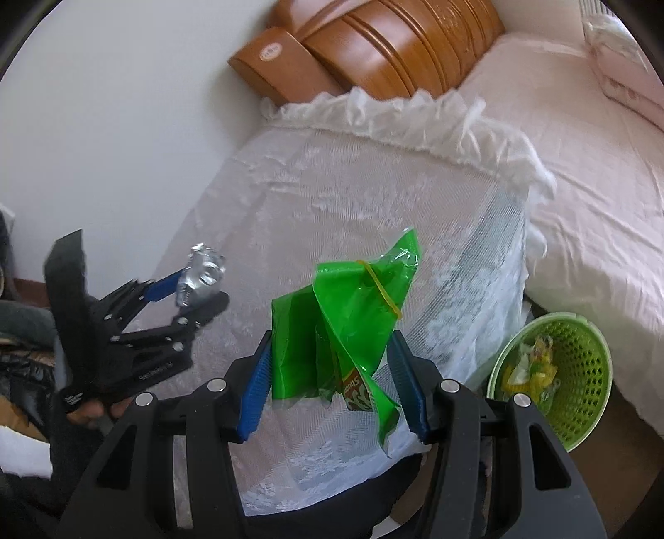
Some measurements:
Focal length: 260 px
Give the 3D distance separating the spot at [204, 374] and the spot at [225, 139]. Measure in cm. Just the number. 53.0
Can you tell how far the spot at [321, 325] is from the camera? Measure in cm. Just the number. 10.8
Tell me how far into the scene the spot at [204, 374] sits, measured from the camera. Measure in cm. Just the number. 29.0
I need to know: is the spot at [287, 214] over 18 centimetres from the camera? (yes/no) yes
